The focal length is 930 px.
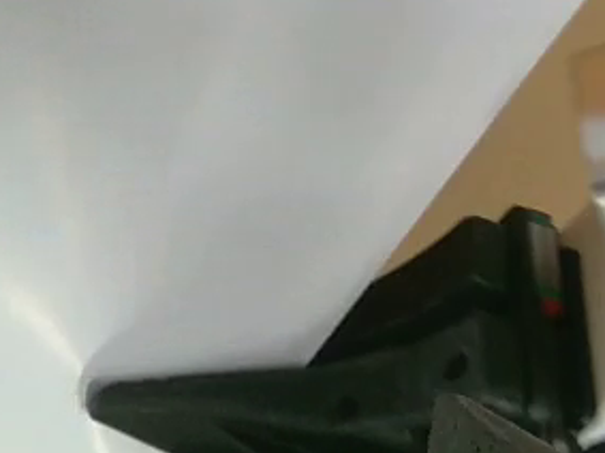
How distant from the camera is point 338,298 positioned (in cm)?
26.5

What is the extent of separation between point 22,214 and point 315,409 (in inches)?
3.65

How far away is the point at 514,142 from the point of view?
41.0 centimetres

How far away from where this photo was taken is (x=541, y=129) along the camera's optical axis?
0.420 metres

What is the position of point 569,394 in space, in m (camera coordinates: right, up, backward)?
(0.058, -0.037, -0.212)

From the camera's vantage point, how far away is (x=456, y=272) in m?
0.227

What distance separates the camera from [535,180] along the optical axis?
16.98 inches

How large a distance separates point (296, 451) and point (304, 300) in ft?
0.141

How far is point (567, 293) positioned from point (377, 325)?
1.80 inches

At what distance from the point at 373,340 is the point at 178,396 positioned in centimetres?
5.5

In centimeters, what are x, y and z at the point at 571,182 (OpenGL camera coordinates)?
(12.1, 1.9, -44.9)

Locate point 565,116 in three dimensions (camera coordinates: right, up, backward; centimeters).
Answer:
(11.2, 4.7, -42.7)

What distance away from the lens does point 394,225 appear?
278 millimetres

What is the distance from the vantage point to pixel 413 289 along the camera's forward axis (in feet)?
0.779

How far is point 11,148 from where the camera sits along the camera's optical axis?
0.232 metres

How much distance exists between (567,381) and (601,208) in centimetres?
4.9

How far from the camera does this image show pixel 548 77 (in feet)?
1.344
